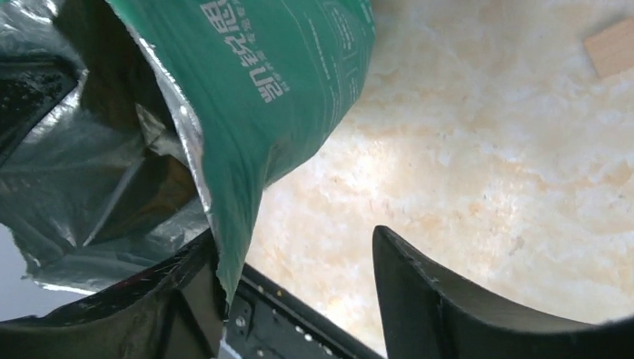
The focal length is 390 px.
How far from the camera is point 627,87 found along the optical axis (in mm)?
291

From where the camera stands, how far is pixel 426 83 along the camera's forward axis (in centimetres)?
38.1

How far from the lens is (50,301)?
2.475 ft

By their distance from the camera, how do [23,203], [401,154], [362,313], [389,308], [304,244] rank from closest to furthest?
[389,308] < [23,203] < [401,154] < [362,313] < [304,244]

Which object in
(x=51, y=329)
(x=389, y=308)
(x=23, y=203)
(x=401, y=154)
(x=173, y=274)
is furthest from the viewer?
(x=401, y=154)

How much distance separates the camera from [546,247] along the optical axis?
1.115ft

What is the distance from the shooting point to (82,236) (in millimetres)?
193

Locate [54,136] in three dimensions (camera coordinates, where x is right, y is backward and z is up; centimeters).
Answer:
(-12.3, -18.0, 2.0)

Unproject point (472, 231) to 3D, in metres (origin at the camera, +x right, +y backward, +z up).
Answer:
(0.148, -0.376, -0.049)

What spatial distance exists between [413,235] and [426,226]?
1.8 centimetres

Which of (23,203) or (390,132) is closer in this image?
(23,203)

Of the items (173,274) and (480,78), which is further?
(480,78)

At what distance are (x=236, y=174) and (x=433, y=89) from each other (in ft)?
1.013

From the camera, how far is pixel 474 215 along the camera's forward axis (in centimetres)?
37.3

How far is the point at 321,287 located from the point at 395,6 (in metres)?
0.337

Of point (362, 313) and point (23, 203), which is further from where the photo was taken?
point (362, 313)

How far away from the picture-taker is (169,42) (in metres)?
0.099

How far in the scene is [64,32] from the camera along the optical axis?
15.1 cm

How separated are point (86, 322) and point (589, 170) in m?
0.359

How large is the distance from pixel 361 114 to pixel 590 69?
20.6cm

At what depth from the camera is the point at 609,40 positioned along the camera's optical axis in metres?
0.269

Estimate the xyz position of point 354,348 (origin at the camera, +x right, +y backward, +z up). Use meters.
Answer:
(0.046, -0.484, -0.208)

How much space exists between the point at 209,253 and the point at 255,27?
0.080 meters
